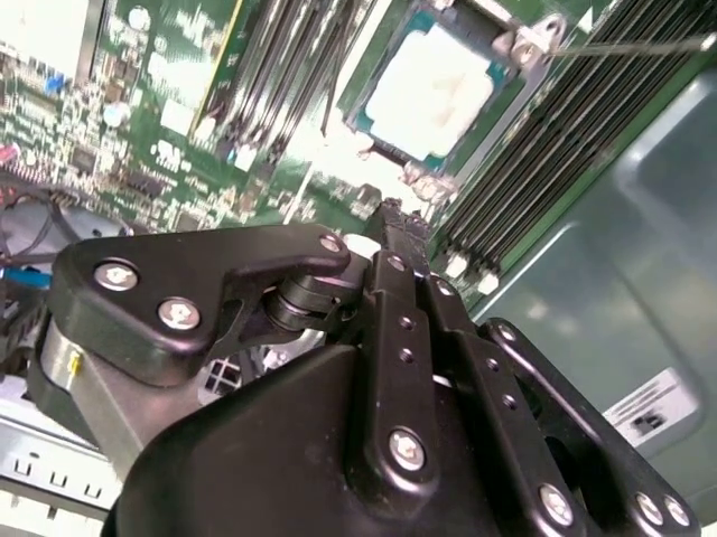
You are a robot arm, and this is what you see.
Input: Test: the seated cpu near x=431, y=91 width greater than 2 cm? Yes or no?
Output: yes
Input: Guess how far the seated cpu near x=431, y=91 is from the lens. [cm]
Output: approx. 18.6 cm
